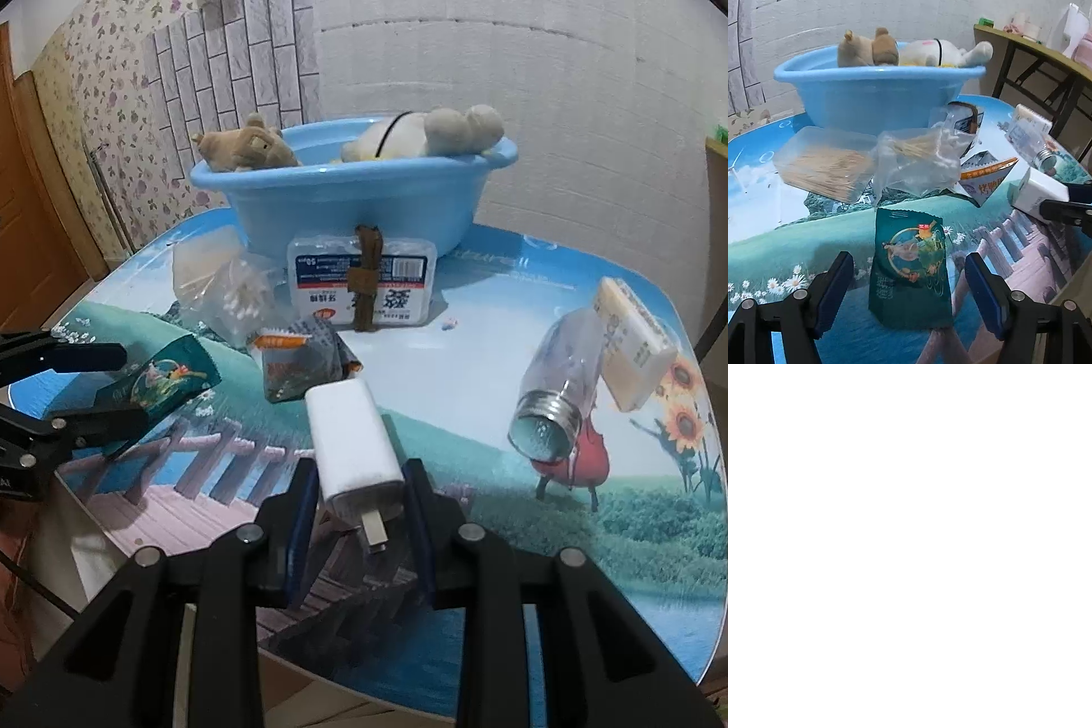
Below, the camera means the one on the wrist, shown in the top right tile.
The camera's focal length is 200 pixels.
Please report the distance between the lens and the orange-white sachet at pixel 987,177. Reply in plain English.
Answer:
Approximately 149 mm.
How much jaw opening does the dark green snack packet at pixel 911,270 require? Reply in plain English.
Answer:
It's about 50 mm across.
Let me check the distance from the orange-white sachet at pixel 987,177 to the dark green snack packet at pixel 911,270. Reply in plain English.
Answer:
roughly 93 mm
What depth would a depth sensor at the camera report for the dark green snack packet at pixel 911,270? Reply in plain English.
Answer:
Estimated at 119 mm.
